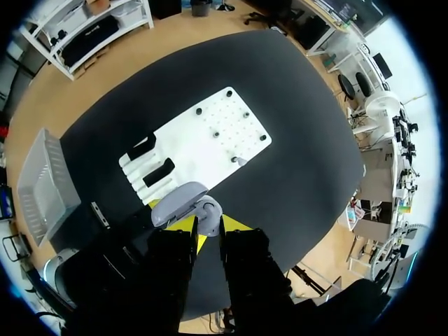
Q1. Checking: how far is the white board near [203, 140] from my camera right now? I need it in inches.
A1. About 11.4 inches.

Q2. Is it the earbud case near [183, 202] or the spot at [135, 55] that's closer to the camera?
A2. The earbud case near [183, 202].

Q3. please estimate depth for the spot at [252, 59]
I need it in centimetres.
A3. About 32.7 centimetres.

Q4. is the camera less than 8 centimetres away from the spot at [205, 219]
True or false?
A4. False.

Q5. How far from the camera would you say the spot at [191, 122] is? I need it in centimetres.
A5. About 28.9 centimetres.

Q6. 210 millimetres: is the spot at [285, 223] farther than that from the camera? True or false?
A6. True.

